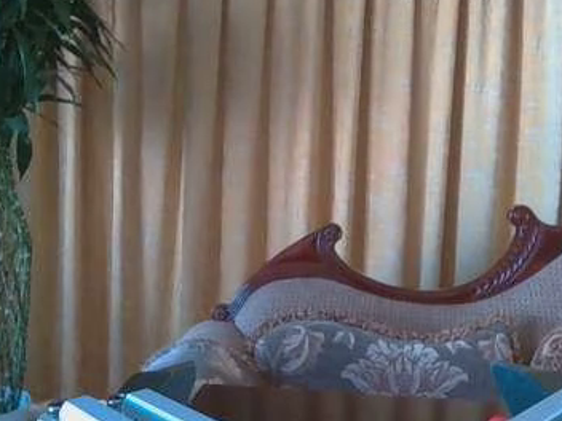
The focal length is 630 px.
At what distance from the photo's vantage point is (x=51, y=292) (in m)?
2.539

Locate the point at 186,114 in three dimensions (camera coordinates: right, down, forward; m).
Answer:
(-0.361, -0.370, 2.449)

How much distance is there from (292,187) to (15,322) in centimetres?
106.7

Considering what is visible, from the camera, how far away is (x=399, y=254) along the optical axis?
2364 millimetres

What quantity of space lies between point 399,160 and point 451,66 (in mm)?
394

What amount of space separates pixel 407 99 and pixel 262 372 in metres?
1.227

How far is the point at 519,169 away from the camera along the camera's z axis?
90.71 inches

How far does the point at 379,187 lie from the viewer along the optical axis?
7.790 ft

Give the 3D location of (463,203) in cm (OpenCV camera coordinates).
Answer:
(69.0, -2.7, 233.9)

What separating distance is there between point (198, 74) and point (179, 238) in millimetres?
640

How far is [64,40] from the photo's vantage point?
2.043m

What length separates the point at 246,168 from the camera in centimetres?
244.0

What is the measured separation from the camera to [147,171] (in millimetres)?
2478

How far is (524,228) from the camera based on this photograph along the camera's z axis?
1818 mm

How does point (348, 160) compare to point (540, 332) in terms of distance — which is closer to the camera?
point (540, 332)

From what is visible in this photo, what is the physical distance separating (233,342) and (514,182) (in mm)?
1274

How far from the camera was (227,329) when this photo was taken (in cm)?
179.0

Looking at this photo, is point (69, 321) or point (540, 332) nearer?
point (540, 332)

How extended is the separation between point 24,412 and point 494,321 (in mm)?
1383

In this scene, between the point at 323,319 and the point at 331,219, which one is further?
the point at 331,219

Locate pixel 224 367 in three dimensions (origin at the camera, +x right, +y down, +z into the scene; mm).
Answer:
(-135, 379, 1514)
